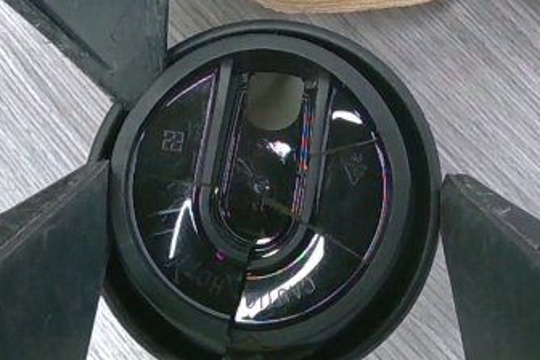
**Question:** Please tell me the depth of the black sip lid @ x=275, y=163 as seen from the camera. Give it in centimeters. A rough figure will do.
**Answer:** 14 cm

